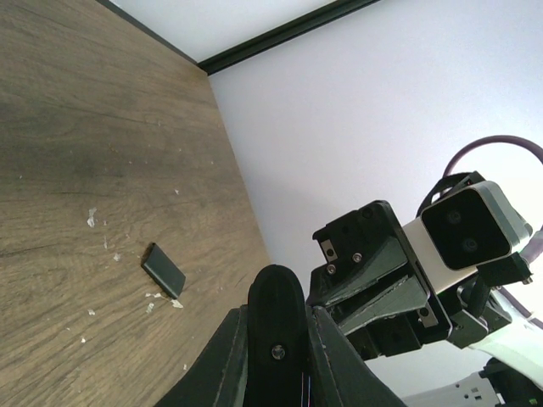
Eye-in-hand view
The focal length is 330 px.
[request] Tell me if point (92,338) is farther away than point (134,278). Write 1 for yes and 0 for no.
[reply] 0
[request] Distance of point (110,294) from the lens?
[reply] 12.2 inches
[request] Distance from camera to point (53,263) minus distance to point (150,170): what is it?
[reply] -6.9 inches
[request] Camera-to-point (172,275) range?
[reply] 15.7 inches
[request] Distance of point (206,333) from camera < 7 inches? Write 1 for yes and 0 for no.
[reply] 0
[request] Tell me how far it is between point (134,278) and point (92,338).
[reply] 3.1 inches
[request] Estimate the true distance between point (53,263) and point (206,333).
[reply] 9.2 inches
